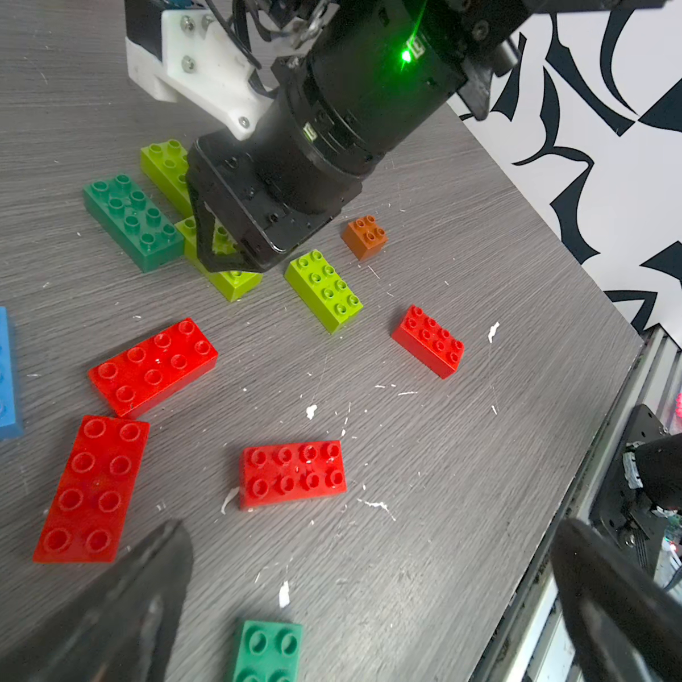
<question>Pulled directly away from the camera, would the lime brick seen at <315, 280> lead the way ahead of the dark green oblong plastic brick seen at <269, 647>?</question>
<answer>yes</answer>
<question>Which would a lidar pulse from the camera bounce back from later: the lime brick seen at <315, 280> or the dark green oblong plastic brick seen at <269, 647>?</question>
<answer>the lime brick</answer>
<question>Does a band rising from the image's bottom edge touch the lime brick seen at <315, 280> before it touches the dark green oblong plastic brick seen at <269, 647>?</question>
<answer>no</answer>
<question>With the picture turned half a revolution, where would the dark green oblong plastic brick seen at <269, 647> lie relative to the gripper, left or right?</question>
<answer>right</answer>
